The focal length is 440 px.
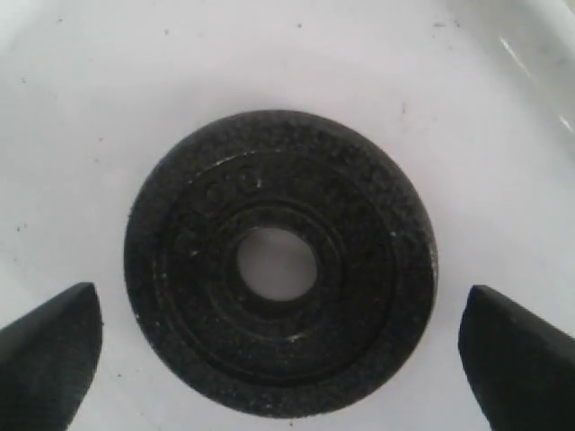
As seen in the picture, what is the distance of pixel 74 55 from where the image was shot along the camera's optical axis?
14.2 centimetres

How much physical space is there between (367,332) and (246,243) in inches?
1.79

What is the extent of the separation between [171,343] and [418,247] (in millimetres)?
79

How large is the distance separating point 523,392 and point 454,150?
0.066 metres

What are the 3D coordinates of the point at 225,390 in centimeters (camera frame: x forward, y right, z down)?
(13.7, -1.9, 6.0)

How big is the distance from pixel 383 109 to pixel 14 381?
0.110m

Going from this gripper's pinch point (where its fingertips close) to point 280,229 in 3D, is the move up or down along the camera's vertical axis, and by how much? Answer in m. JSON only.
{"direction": "up", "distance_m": 0.022}

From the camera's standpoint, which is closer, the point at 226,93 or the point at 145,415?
the point at 226,93

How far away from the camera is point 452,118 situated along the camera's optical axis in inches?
5.07

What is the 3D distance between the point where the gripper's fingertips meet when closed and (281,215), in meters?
0.027

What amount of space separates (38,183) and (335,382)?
0.116m

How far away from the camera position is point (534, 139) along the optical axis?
126 millimetres

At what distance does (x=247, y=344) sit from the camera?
134 millimetres

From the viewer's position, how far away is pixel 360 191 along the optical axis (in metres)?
0.121

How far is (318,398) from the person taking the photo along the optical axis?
13.3 centimetres

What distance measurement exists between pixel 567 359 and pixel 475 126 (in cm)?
6.8

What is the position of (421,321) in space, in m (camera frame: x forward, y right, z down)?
(0.124, 0.038, 0.035)

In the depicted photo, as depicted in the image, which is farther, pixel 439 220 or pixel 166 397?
pixel 166 397

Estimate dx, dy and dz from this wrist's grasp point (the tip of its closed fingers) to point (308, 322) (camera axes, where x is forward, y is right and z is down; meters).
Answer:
(0.010, 0.007, 0.005)

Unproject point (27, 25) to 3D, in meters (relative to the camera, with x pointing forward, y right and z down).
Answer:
(0.142, -0.082, -0.054)

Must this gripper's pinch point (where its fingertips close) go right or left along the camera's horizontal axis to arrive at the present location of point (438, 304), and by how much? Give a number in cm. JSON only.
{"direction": "right", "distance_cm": 4.8}

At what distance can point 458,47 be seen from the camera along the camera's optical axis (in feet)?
0.412

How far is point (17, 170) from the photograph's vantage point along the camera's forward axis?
0.151 metres

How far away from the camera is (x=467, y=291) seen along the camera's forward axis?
0.445ft
